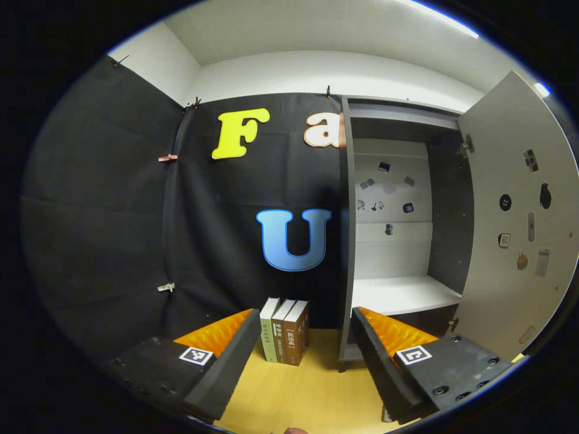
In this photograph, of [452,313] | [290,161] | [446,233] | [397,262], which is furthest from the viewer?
[290,161]

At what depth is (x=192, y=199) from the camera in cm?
80.3

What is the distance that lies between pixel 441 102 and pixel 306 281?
4.817 feet

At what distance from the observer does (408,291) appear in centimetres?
48.3

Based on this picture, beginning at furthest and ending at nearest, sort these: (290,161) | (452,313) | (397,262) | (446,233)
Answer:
(290,161) > (397,262) > (446,233) > (452,313)

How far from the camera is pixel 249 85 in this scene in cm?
86.1

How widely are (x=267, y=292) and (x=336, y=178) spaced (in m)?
0.66

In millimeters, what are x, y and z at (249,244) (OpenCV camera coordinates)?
(-175, 136, 827)

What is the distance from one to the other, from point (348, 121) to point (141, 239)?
87.0 cm

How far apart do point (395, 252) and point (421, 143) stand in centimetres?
53.6

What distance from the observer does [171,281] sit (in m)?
0.76

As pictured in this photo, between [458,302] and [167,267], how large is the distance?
1.14 m

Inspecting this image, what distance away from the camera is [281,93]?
0.84m

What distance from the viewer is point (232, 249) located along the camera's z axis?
82.2cm

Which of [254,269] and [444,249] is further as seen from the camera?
[254,269]

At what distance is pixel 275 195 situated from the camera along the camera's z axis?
0.82 m

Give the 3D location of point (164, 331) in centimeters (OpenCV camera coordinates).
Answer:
(-60.9, 60.1, 60.7)

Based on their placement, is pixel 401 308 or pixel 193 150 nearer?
pixel 401 308

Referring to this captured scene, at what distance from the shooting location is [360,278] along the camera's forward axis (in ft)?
2.18

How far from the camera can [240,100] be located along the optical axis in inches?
33.20

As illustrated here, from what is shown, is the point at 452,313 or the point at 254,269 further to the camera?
the point at 254,269

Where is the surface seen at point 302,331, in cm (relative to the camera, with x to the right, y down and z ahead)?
(3.6, 44.0, 54.7)

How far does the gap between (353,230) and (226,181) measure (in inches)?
25.39
